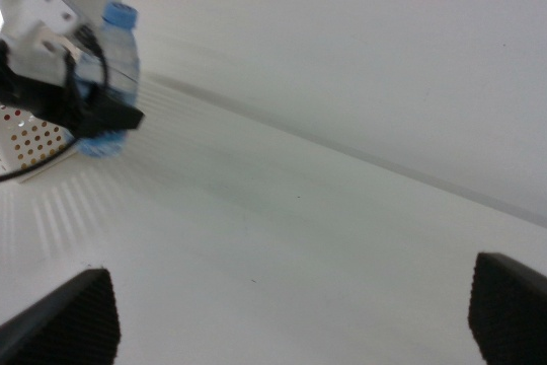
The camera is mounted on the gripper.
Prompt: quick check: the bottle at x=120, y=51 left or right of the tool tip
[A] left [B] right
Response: [A] left

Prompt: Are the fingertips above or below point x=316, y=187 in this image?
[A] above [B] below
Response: [B] below

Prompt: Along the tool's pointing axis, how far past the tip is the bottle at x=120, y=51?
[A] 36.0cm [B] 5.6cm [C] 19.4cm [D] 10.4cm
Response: [A] 36.0cm

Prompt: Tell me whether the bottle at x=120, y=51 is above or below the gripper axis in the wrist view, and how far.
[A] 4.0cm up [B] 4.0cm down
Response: [A] 4.0cm up

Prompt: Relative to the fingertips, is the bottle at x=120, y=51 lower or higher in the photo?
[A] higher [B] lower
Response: [A] higher

